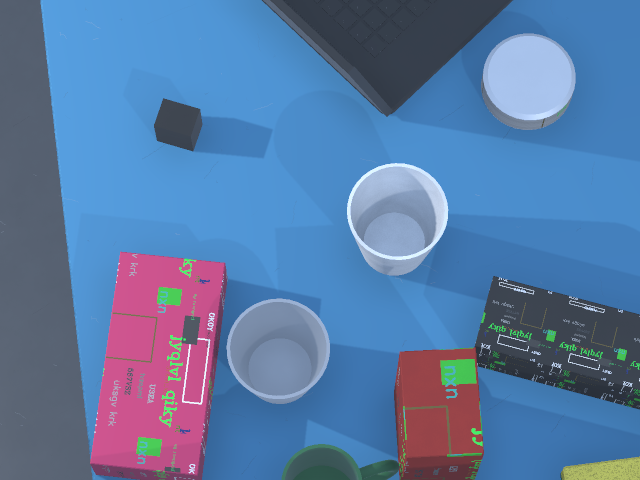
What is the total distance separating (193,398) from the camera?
195.1 centimetres

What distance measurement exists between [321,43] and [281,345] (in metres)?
0.30

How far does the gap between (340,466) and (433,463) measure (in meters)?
0.13

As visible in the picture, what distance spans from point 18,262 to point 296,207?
3.011ft

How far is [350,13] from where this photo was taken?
209.7cm

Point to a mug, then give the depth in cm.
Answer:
(334, 466), 197.8 cm

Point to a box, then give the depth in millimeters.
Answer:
(438, 415), 1840 millimeters

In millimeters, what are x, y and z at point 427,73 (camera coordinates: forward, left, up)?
(2081, -100, 154)

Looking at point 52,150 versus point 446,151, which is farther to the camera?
point 52,150

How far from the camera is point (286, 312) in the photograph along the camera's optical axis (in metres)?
1.97

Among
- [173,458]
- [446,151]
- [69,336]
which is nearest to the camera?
[173,458]

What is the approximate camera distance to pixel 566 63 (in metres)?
2.06

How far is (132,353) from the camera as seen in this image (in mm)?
1963

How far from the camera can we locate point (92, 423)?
6.560ft

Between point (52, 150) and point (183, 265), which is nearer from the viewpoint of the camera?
point (183, 265)

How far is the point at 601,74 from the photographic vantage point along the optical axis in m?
2.09

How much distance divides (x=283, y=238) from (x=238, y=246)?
42 mm

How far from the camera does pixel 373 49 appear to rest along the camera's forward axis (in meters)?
2.09

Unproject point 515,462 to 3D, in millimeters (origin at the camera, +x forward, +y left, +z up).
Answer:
(1989, -173, -197)
